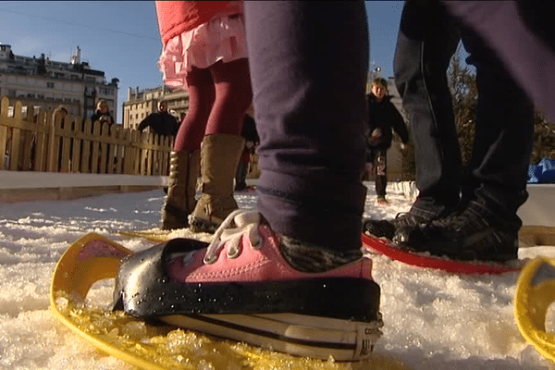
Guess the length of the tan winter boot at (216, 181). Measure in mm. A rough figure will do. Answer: Around 219 mm.
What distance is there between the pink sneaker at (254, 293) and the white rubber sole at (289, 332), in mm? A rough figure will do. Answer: Around 50 mm.
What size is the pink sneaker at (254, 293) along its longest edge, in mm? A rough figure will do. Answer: Around 260 mm.
